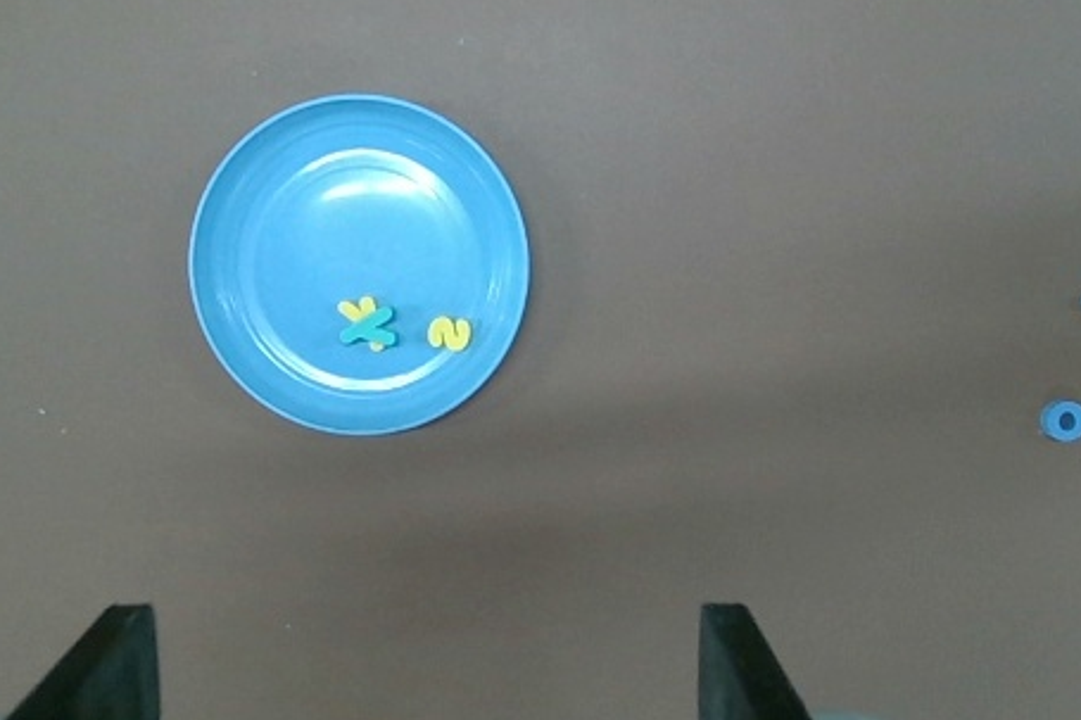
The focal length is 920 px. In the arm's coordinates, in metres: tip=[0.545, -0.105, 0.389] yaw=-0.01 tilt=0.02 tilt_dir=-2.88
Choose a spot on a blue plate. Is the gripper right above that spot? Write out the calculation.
Blue plate: at (357, 219)
Going straight down, the gripper lands at: (488, 320)
Offset right in the picture ≈ -0.077 m
Offset up in the picture ≈ 0.060 m
Picture right, in the arm's axes = (cos(yaw), sin(yaw)) = (cos(-0.01), sin(-0.01)) = (1.000, -0.010)
Picture up, in the arm's axes = (-sin(yaw), cos(yaw)) = (0.010, 1.000)
Move = offset right × picture right + offset up × picture up = -0.077 × (1.000, -0.010) + 0.060 × (0.010, 1.000) = (-0.076, 0.061) m
Goal = tip + move = (0.545, -0.105) + (-0.076, 0.061) = (0.469, -0.044) m
Length of the move = √((-0.076)² + 0.061²) = 0.097 m
Lined up (within 0.02 m)? 0.097 ≥ 0.02, so no
